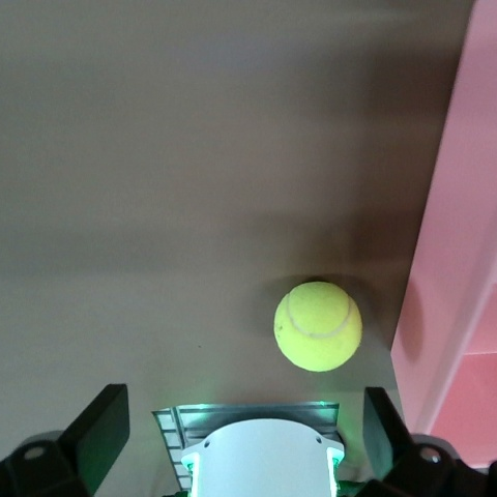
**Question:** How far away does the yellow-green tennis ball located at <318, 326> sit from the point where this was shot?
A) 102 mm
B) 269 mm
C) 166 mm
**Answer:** B) 269 mm

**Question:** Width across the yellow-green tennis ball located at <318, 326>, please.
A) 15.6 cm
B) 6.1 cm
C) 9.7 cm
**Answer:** B) 6.1 cm

